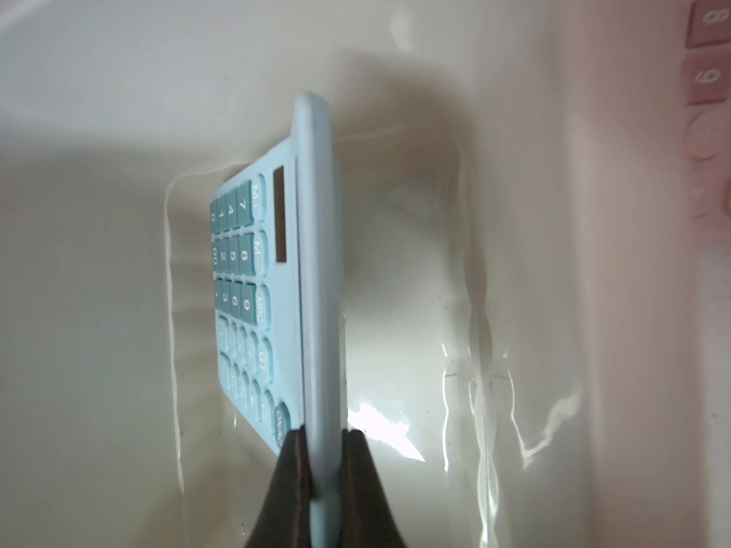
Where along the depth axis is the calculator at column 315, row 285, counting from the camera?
0.074 meters
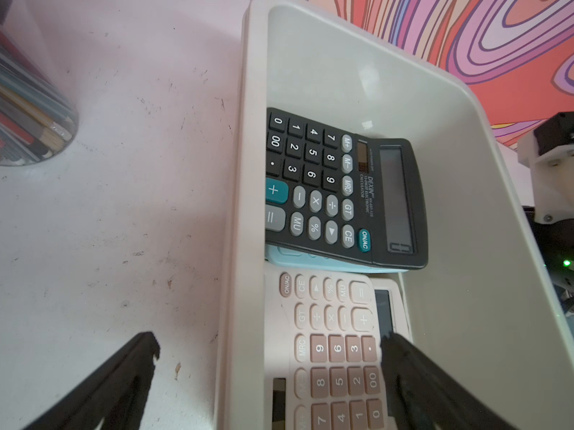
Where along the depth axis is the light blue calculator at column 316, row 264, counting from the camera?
0.211 meters
